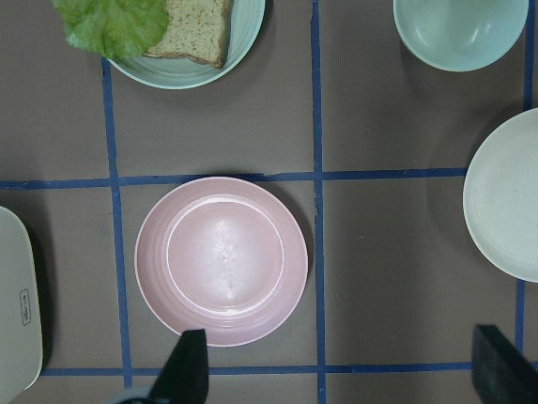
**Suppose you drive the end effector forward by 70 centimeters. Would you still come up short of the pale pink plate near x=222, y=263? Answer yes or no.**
No

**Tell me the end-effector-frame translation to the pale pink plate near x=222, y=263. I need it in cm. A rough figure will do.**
Left: 11 centimeters, then down: 8 centimeters, then forward: 36 centimeters

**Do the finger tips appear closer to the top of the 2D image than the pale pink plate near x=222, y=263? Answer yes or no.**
No

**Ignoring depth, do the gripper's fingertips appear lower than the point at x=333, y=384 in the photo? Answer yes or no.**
No

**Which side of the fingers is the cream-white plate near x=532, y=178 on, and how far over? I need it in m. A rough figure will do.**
Right: 0.25 meters

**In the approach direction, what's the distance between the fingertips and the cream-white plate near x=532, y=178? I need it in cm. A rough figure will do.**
35 centimeters

